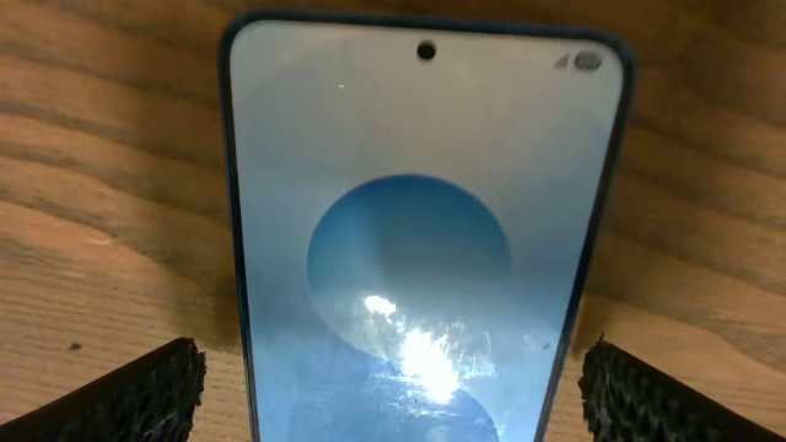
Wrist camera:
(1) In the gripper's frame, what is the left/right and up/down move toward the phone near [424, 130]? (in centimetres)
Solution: 0.6 cm right and 5.4 cm up
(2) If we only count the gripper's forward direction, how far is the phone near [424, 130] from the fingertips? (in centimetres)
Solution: approx. 0.6 cm
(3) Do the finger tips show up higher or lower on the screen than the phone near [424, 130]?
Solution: lower
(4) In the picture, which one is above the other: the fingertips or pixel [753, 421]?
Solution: the fingertips
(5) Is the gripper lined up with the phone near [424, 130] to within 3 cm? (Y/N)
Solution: N
